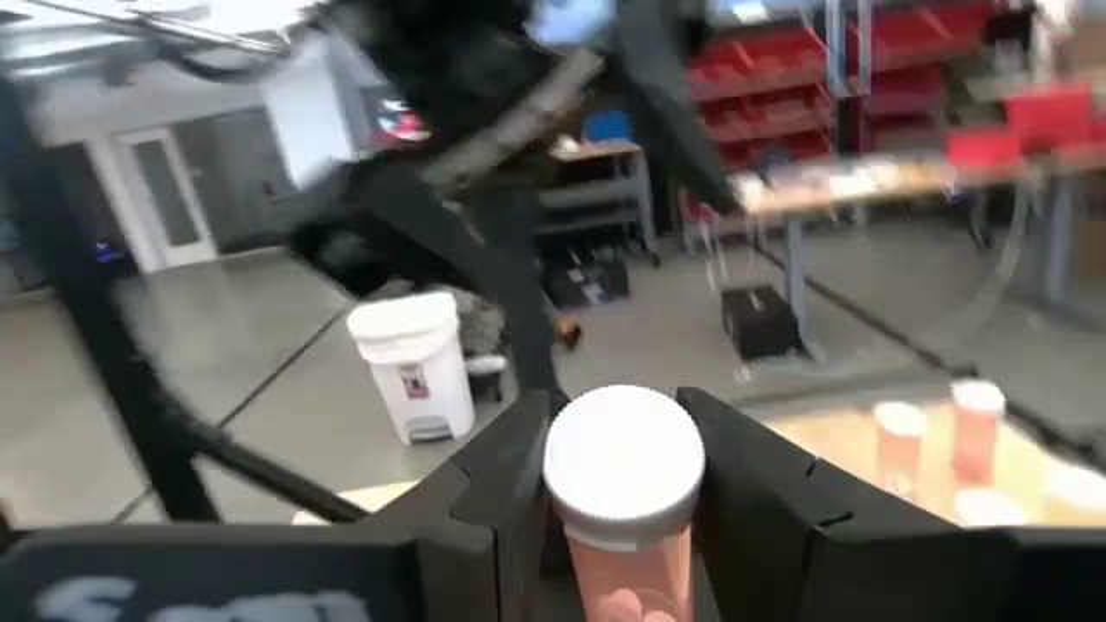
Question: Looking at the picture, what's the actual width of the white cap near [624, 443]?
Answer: 0.025 meters

